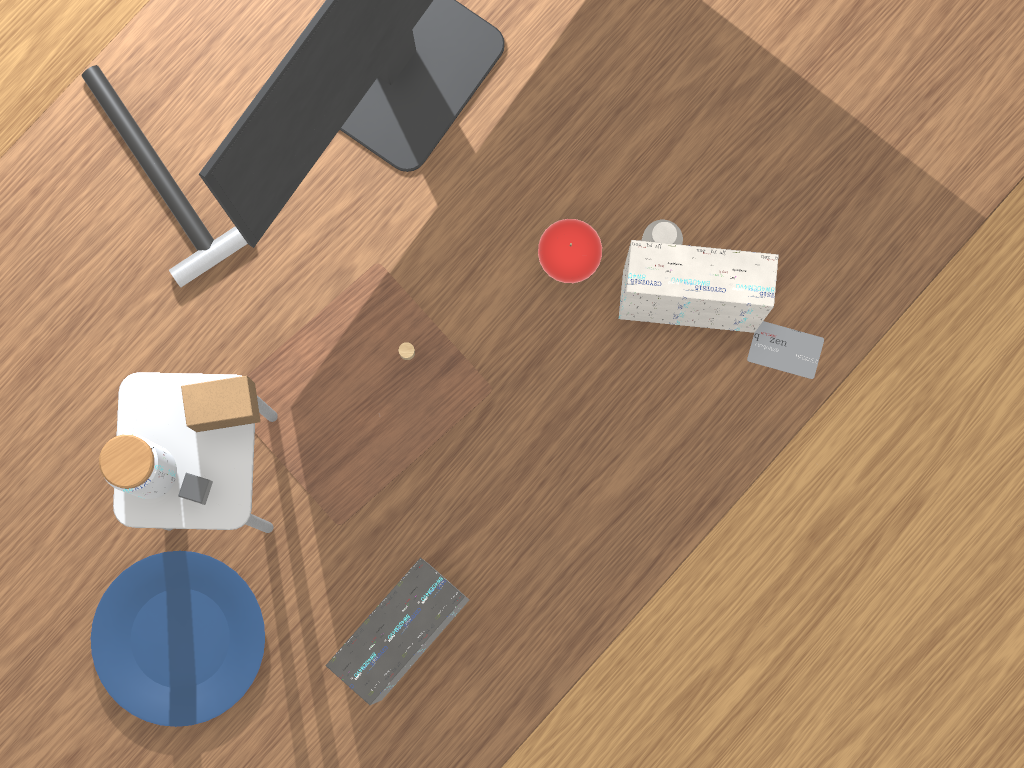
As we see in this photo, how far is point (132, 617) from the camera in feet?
8.41

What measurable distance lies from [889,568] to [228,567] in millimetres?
1354

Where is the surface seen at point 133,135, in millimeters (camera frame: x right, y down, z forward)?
(-473, -311, 2614)

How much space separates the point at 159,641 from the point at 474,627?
38.6cm

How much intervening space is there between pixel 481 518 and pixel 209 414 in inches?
18.16

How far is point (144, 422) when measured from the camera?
7.590 ft

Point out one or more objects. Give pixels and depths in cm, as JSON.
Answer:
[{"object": "card", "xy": [786, 349], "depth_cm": 260.1}, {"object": "box", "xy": [697, 286], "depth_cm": 240.0}]

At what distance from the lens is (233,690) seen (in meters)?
2.54

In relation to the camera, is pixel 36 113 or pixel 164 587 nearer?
pixel 164 587

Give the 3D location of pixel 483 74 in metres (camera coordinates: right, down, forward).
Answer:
(-0.036, -0.390, 2.636)

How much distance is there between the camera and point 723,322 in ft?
8.36

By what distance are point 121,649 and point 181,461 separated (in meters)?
0.36

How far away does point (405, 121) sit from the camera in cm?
263.0

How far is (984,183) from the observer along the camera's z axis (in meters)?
2.62

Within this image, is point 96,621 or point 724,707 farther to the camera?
point 724,707

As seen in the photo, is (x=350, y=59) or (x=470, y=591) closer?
(x=350, y=59)

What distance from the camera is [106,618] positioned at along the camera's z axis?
2551 mm

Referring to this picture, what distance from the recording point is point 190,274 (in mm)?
2595
